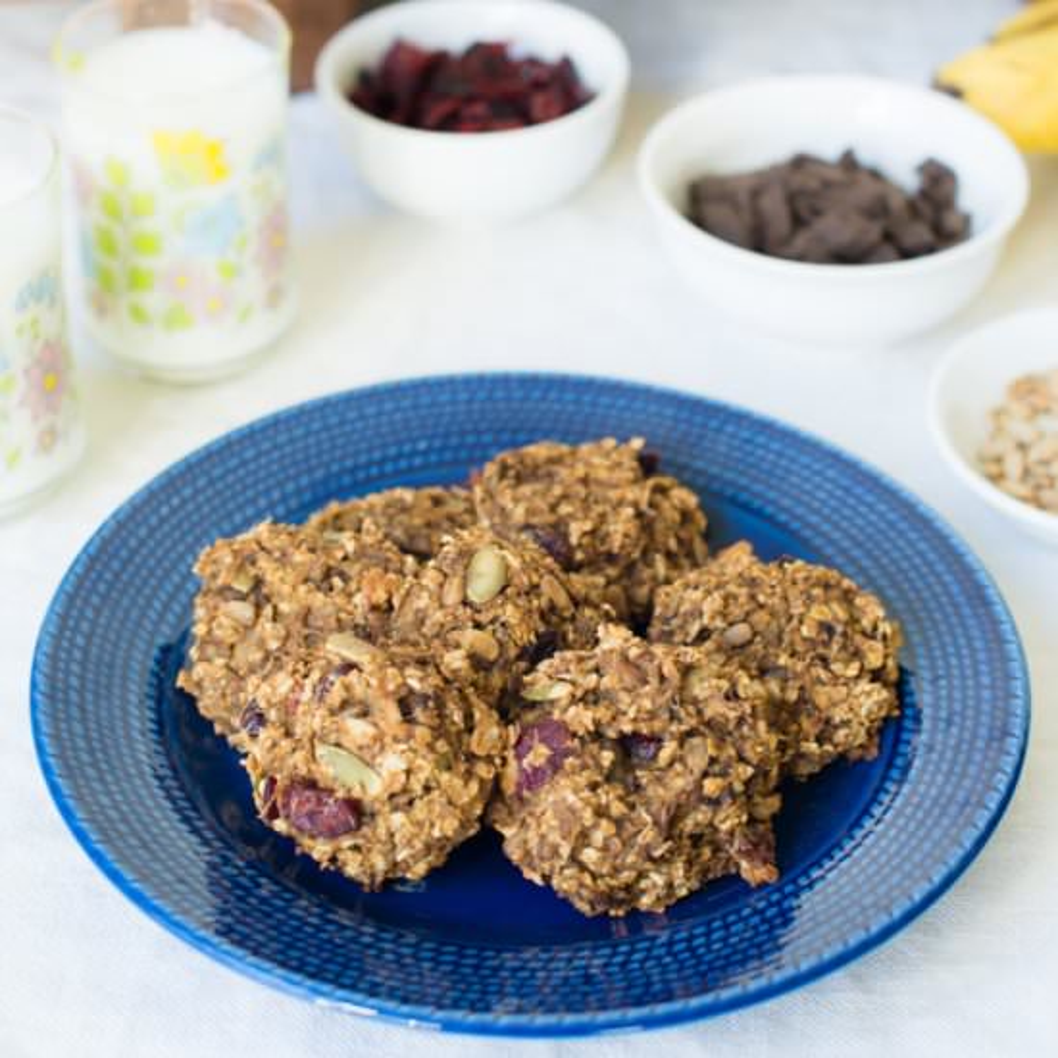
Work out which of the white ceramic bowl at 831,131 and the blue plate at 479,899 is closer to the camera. the blue plate
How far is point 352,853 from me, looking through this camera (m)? about 0.555 metres
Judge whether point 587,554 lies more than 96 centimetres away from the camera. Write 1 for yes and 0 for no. 0
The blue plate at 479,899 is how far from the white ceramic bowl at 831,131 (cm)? about 31.5 centimetres
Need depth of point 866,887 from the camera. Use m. about 0.555 metres
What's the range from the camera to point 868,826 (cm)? about 57.5 centimetres
